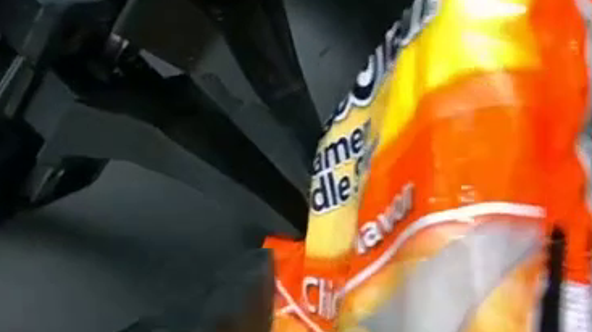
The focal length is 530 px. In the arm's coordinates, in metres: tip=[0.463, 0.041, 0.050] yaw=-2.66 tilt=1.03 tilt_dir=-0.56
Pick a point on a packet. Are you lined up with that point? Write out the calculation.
Packet: at (452, 237)
Spot straight below the gripper: (420, 280)
Gap right in the image ≈ 0.020 m
Gap up in the image ≈ -0.003 m
Image right, in the arm's axes = (cos(yaw), sin(yaw)) = (cos(-2.66), sin(-2.66)) = (-0.886, -0.463)
Image up, in the arm's axes = (-sin(yaw), cos(yaw)) = (0.463, -0.886)
Move = gap right * image right + gap up * image up = 0.020 * (-0.886, -0.463) + (-0.003) * (0.463, -0.886) = (-0.019, -0.007) m
New position = tip + move = (0.463, 0.041) + (-0.019, -0.007) = (0.444, 0.034) m
Length of the move = sqrt((-0.019)^2 + (-0.007)^2) = 0.02025 m
Lined up (within 0.02 m)? 0.02025 >= 0.02, so no
